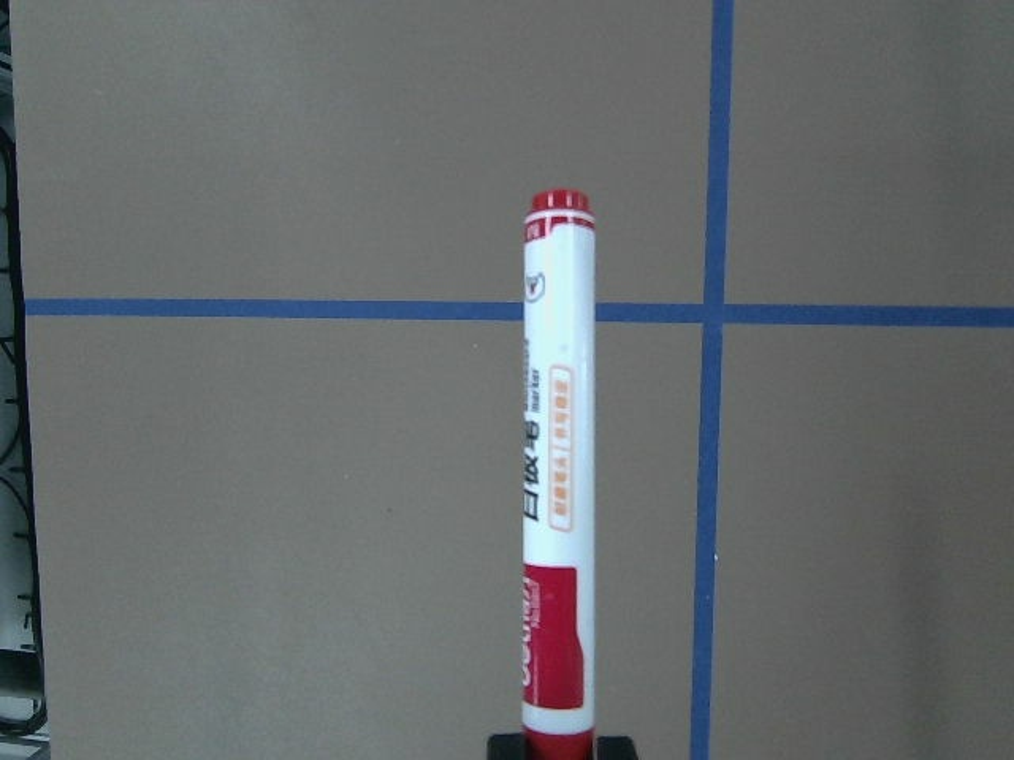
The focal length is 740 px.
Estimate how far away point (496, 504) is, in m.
0.402
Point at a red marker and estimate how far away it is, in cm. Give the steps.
Pixel: (558, 586)
Endpoints: (525, 475), (593, 475)
Apparent size = 593 - 525 = 68 px
True size ≈ 1.3 cm
Depth = focal length × true size / apparent size = 740 × 1.3 / 68 = 14.1 cm
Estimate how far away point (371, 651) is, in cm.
42.2
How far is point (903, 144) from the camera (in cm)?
35.3
